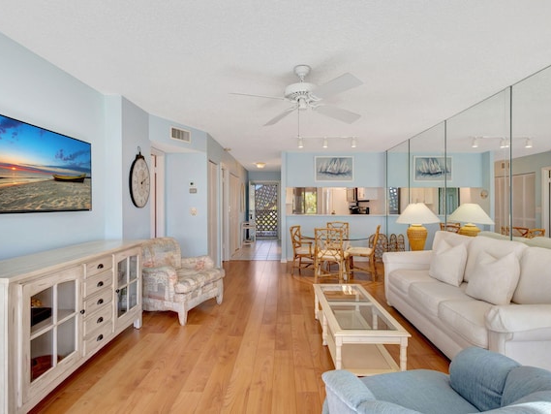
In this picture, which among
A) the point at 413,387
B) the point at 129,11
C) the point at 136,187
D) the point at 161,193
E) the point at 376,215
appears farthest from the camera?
the point at 376,215

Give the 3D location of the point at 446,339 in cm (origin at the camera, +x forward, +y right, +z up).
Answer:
(229, 134, -103)

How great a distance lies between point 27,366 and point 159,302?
1.54 meters

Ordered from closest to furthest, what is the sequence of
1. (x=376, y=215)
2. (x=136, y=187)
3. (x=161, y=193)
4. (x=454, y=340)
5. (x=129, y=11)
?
(x=129, y=11) → (x=454, y=340) → (x=136, y=187) → (x=161, y=193) → (x=376, y=215)

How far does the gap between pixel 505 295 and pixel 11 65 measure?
4018 millimetres

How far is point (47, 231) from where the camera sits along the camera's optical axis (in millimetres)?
2516

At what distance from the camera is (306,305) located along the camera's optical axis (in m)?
3.66

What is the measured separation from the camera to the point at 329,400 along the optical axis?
3.31ft

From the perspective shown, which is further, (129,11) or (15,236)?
(15,236)

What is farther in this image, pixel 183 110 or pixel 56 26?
pixel 183 110

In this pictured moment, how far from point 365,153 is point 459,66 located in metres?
4.11

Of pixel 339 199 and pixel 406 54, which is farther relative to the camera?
pixel 339 199

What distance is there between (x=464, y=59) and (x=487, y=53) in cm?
16

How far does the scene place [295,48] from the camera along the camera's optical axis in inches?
89.6

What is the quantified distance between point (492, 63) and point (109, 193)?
389 centimetres

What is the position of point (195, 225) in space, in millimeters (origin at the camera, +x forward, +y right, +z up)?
(4885, -1306, -299)

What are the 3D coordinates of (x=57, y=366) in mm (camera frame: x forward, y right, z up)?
(1918, -1378, -1012)

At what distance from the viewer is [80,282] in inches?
83.6

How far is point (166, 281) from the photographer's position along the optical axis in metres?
3.15

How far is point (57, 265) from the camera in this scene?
1886mm

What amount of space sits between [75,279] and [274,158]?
19.1ft

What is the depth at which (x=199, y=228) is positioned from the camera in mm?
4884

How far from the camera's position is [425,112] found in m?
3.84
